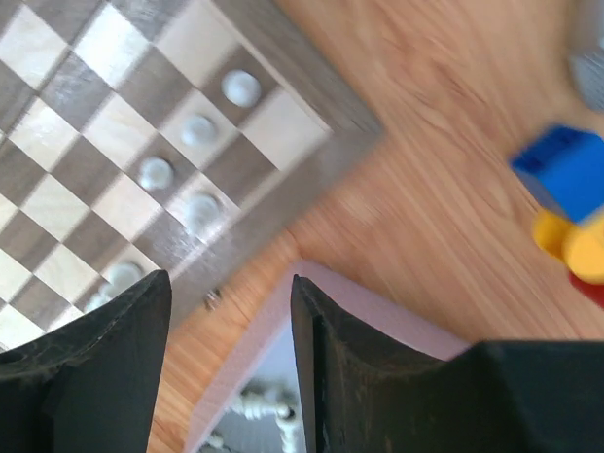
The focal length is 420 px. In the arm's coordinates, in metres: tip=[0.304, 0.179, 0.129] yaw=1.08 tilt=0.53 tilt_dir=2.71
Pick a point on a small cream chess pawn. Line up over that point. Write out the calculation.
Small cream chess pawn: at (239, 85)
Going straight down, the gripper lands at: (242, 207)
Error right in the picture ≈ 0.000 m
Error up in the picture ≈ 0.065 m
Picture right, in the arm's axes = (cos(yaw), sin(yaw)) = (cos(1.08), sin(1.08)) = (0.471, 0.882)
Picture up, in the arm's axes = (-sin(yaw), cos(yaw)) = (-0.882, 0.471)
Move = error right * picture right + error up * picture up = 0.000 * (0.471, 0.882) + 0.065 * (-0.882, 0.471) = (-0.057, 0.031) m
New position = tip + move = (0.304, 0.179) + (-0.057, 0.031) = (0.247, 0.210) m
Length of the move = sqrt((-0.057)^2 + 0.031^2) = 0.065 m
Lined up already (within 0.02 m)? 0.065 >= 0.02, so no
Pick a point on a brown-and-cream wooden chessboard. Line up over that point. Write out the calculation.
Brown-and-cream wooden chessboard: at (30, 94)
Going straight down, the gripper lands at: (242, 207)
Error right in the picture ≈ -0.110 m
Error up in the picture ≈ 0.062 m
Picture right, in the arm's axes = (cos(yaw), sin(yaw)) = (cos(1.08), sin(1.08)) = (0.471, 0.882)
Picture up, in the arm's axes = (-sin(yaw), cos(yaw)) = (-0.882, 0.471)
Move = error right * picture right + error up * picture up = -0.110 * (0.471, 0.882) + 0.062 * (-0.882, 0.471) = (-0.106, -0.068) m
New position = tip + move = (0.304, 0.179) + (-0.106, -0.068) = (0.198, 0.111) m
Length of the move = sqrt((-0.106)^2 + (-0.068)^2) = 0.126 m
Lined up already (within 0.02 m)? 0.126 >= 0.02, so no
